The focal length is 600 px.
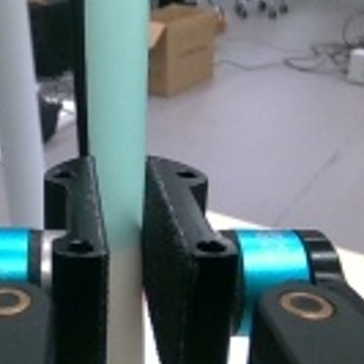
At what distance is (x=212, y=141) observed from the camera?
106.10 inches

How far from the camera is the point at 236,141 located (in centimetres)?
269.7

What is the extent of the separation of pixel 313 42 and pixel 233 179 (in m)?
2.007

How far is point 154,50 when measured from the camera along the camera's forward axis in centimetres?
300.3

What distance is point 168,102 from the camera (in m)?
3.101

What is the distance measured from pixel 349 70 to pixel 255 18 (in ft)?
4.788

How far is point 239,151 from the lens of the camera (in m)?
2.586

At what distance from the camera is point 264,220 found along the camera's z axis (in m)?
2.122

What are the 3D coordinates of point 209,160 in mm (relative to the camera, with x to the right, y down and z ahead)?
(100, -91, 2529)

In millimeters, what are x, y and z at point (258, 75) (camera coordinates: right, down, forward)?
(408, -599, 3476)

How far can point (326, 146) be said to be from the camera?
8.696 feet

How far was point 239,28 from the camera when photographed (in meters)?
4.427

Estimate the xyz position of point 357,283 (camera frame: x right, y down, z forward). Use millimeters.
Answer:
(188, 112, 709)

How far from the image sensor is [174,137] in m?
2.711
